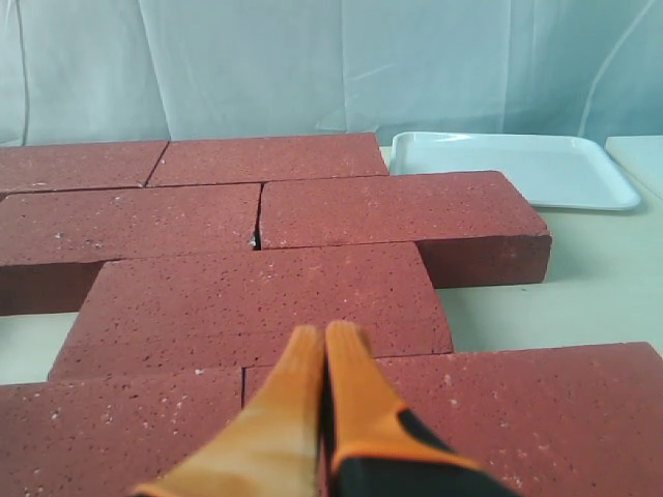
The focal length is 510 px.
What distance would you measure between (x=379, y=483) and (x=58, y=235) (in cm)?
42.8

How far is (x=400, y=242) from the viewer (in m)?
0.40

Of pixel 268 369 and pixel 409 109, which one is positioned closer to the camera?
pixel 268 369

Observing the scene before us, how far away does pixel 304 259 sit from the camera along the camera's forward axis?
1.258 ft

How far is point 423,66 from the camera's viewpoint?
68.5cm

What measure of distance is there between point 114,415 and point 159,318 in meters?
0.07

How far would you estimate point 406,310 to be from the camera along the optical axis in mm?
332

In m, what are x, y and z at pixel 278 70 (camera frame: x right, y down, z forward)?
(-0.069, -0.209, 0.687)

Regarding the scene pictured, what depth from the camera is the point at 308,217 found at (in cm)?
43.8

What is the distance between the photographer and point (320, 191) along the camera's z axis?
0.48m

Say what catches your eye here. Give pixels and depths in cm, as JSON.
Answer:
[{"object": "white tray", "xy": [519, 165], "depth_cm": 63.9}, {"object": "paved bricks", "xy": [259, 300], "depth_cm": 34.3}]

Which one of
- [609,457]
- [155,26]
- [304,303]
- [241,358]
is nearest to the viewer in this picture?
[609,457]

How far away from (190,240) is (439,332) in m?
0.21

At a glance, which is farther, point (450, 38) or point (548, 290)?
point (450, 38)

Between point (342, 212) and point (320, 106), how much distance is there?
1.024ft

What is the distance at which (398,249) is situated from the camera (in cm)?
39.2

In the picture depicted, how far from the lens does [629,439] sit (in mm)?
250

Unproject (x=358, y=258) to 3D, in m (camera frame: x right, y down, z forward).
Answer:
(0.022, 0.024, 0.383)
